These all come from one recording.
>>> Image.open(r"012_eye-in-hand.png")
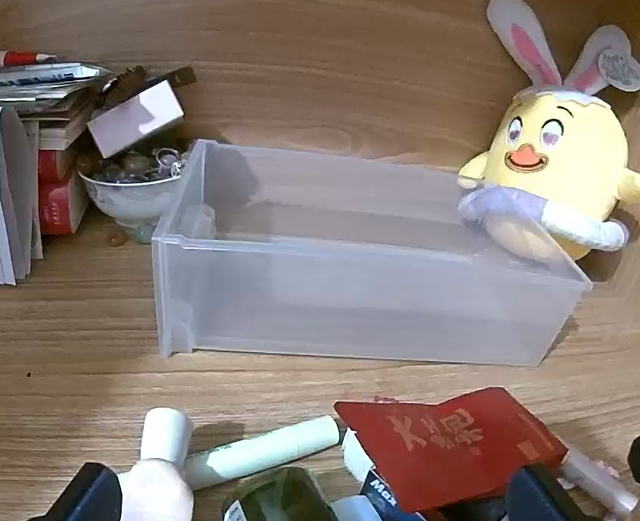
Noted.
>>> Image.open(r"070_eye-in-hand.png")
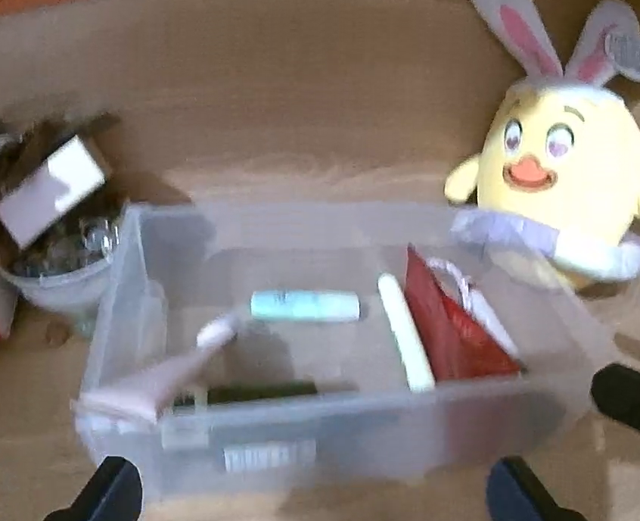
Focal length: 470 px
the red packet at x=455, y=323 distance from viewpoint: 241 millimetres.
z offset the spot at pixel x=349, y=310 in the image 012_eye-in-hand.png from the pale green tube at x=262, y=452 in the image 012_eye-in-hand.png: 60 millimetres.
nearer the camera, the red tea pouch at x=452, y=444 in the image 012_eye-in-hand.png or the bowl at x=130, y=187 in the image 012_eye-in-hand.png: The red tea pouch.
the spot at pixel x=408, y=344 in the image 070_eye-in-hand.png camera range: 282 millimetres.
